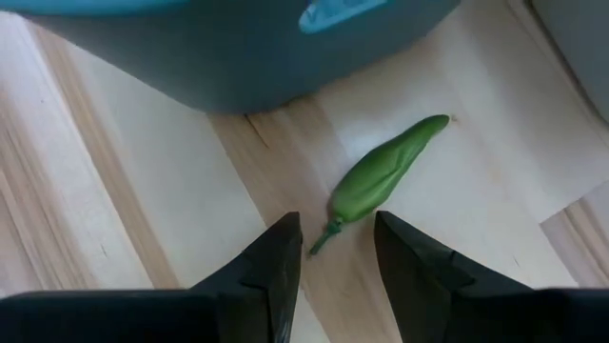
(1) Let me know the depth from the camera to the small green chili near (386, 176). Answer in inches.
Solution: around 4.2 inches
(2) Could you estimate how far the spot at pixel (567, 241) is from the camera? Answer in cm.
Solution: around 11.5 centimeters
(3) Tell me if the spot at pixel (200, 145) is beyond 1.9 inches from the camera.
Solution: yes
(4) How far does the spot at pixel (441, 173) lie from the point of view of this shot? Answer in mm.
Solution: around 117 millimeters
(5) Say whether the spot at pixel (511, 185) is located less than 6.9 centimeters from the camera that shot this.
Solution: no
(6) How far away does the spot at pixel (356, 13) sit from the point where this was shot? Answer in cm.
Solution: around 6.0 centimeters
